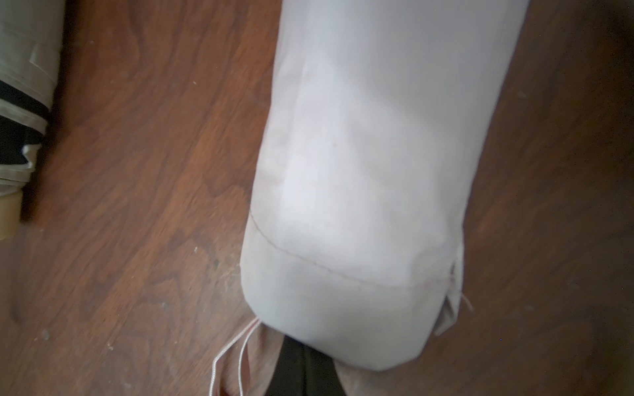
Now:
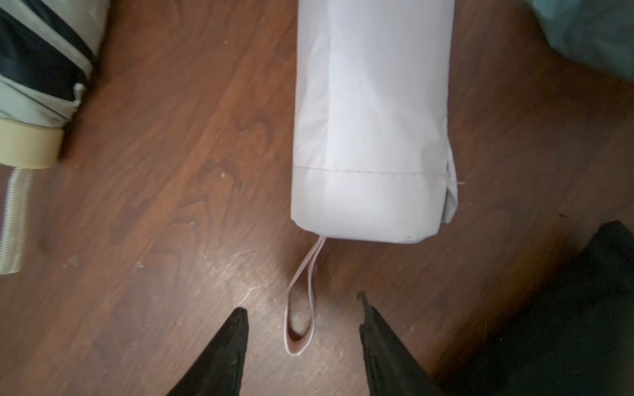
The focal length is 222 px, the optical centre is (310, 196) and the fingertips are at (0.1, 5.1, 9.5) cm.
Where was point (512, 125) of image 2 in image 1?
[602, 197]
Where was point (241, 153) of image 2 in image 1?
[216, 224]
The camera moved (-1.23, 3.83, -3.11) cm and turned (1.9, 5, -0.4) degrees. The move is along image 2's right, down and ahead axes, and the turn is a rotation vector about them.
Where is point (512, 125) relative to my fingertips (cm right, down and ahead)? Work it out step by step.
Match in image 1: (602, 197)
Lens distortion: small
With the camera's turn undone = (602, 197) rotated by (-1.9, -5, 0.4) degrees = (555, 206)
Shift in y = 206 - 125 = 81 px
Pixels from centre = 206 - 196 = 10 px
Depth = (focal length * move down - pixels from centre * move ahead) / shift = (222 * 3.83 - 10 * (-3.11)) / 81 = (850.26 - (-31.1)) / 81 = 881.36 / 81 = 10.9 cm
Right of the camera: about 10.0 cm
Down from the camera: about -3.2 cm
Offset = (right, down, depth) - fingertips = (10.0, -3.2, 10.9) - (0.1, 5.1, 9.5) = (9.9, -8.3, 1.4) cm
Between the fingers? no
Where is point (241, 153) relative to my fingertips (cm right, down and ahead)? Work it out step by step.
Match in image 1: (216, 224)
Lens distortion: small
With the camera's turn undone = (216, 224) rotated by (-1.9, -5, 0.4) degrees = (191, 232)
Shift in y = 232 - 153 = 79 px
Pixels from centre = 232 - 196 = 36 px
Depth = (focal length * move down - pixels from centre * move ahead) / shift = (222 * 3.83 - 36 * (-3.11)) / 79 = (850.26 - (-111.96)) / 79 = 962.22 / 79 = 12.2 cm
Right of the camera: about -3.8 cm
Down from the camera: about -2.2 cm
Offset = (right, down, depth) - fingertips = (-3.8, -2.2, 12.2) - (0.1, 5.1, 9.5) = (-3.9, -7.3, 2.7) cm
Between the fingers? no
